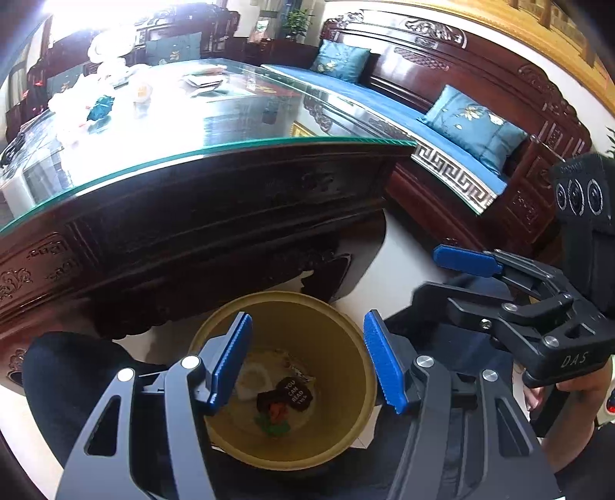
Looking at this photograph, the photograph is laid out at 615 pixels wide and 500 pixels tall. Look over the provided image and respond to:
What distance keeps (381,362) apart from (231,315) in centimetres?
31.3

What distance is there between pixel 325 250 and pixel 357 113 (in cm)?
25.9

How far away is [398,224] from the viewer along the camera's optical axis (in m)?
0.95

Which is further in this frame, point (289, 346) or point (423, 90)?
point (423, 90)

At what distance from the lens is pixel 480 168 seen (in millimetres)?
680

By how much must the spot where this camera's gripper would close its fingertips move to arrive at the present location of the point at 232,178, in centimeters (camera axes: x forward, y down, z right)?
(9.7, -11.6, -7.9)

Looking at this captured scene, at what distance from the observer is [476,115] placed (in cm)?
73.6

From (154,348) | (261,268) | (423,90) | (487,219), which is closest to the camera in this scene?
(261,268)

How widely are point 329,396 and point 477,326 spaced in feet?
1.52

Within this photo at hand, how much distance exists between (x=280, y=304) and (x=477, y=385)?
35.2cm

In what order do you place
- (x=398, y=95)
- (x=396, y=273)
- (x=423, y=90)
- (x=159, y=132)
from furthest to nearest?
1. (x=398, y=95)
2. (x=423, y=90)
3. (x=396, y=273)
4. (x=159, y=132)

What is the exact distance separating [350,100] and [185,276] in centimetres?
93.0

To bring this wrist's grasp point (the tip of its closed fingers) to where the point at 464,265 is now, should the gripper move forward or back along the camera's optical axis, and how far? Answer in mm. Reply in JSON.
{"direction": "forward", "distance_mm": 28}

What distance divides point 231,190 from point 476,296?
24.0 cm

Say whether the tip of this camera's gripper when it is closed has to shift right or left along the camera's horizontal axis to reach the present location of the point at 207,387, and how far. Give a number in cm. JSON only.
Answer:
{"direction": "left", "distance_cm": 3.4}

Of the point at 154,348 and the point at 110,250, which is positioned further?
the point at 154,348

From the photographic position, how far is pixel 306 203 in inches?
13.15

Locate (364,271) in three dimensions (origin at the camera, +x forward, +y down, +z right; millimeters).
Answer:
(585, 37, 139)

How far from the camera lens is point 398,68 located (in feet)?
3.54

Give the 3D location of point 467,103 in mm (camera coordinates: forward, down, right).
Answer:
(764, -744, 770)

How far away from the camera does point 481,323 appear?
0.261ft

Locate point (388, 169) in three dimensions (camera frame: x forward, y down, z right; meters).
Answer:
(0.377, -0.153, 0.139)

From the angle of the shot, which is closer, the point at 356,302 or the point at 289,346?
the point at 289,346

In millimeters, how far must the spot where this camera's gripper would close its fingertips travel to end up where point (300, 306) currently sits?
268

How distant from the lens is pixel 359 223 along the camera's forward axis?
0.43 metres

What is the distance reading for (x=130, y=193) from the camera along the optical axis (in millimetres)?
164

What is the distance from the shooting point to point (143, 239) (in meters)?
0.22
